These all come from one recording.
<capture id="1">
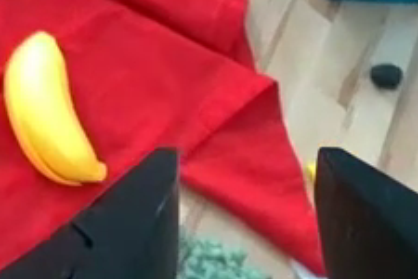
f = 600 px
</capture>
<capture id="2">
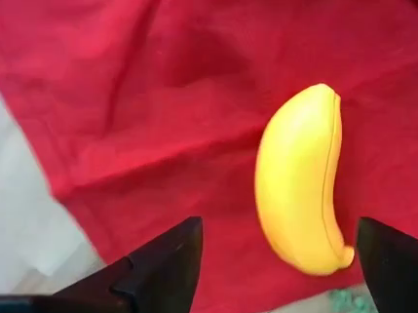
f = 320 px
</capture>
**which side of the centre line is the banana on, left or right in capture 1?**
Left

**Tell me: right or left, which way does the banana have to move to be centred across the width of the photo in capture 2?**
Left

